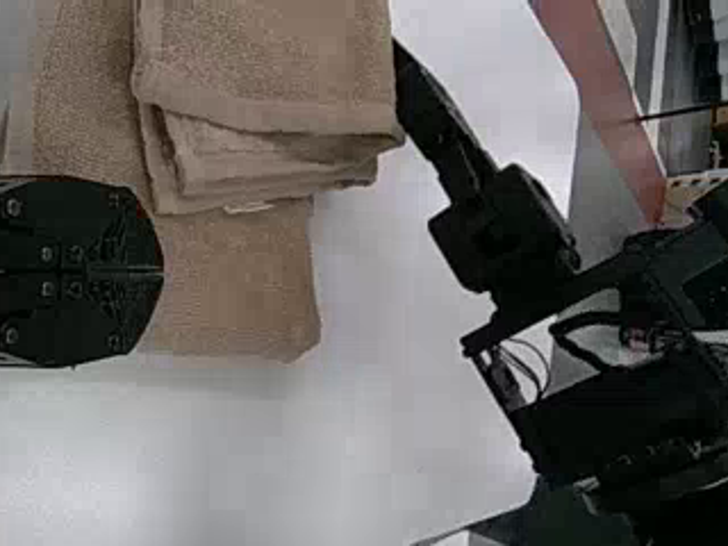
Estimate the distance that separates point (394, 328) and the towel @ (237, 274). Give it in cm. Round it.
It's about 18 centimetres.

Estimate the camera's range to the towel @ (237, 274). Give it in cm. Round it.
Maybe 27 centimetres.

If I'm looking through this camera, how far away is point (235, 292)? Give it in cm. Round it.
Depth: 26 centimetres.

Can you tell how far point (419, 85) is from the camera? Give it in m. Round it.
Depth: 0.29 metres.

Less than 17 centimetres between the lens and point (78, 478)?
No.

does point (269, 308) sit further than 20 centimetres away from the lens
Yes.

